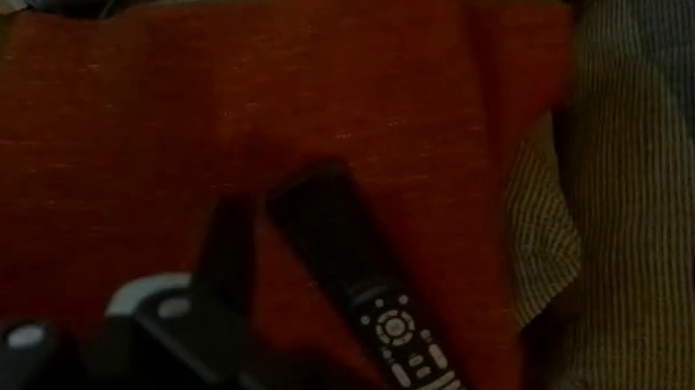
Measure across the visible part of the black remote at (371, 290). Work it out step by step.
Real size ≈ 5.4 cm
Edge pixels: (336, 310), (405, 271)
Size in pixels = sqrt((405 - 336)^2 + (310 - 271)^2) = 79 px
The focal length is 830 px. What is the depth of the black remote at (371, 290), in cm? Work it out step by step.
Distance = focal length * real size / size in pixels = 830 * 5.4 / 79 = 56.7 cm
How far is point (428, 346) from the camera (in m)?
0.57
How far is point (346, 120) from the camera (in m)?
0.61
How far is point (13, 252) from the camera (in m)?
0.66
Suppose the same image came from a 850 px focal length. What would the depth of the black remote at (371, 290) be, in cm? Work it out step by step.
Distance = focal length * real size / size in pixels = 850 * 5.4 / 79 = 58.1 cm
